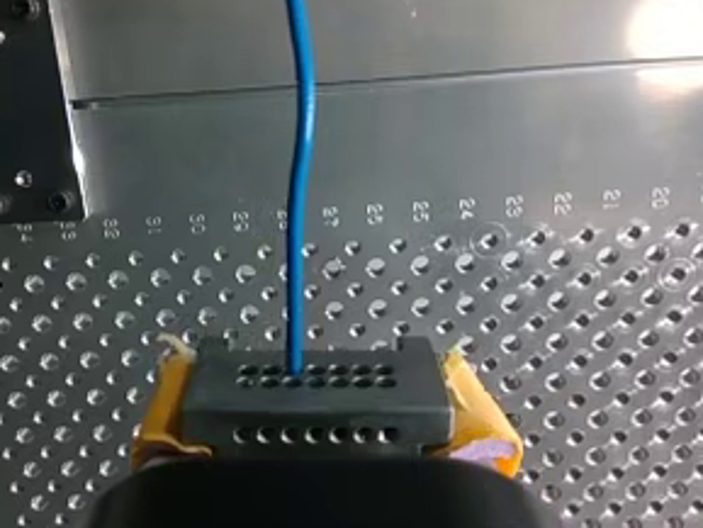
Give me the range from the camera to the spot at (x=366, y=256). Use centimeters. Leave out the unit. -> 33.0
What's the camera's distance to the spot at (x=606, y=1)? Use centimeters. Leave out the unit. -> 29.8
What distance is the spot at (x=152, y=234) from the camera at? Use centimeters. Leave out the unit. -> 32.8
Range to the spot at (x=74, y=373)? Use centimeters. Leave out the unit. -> 34.9
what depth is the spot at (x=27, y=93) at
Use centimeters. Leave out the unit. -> 30.4
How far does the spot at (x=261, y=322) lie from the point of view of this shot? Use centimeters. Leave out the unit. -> 34.1
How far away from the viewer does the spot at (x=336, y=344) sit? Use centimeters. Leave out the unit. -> 34.5
